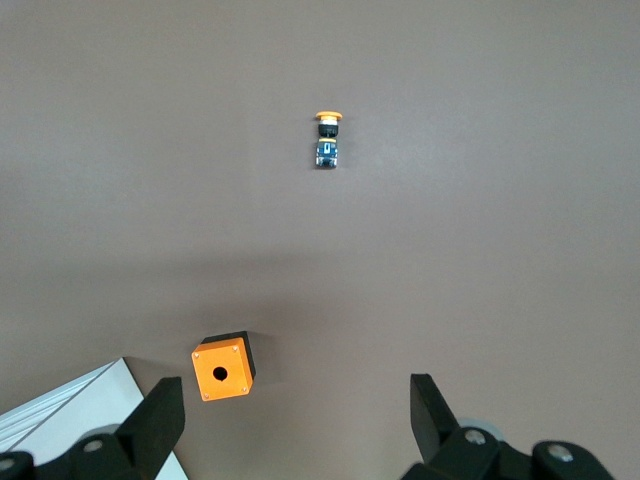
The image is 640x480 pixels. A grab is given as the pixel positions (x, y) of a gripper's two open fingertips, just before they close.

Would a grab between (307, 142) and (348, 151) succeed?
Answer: Yes

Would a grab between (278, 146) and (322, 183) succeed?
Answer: No

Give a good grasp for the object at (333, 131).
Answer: [[311, 139], [342, 143]]

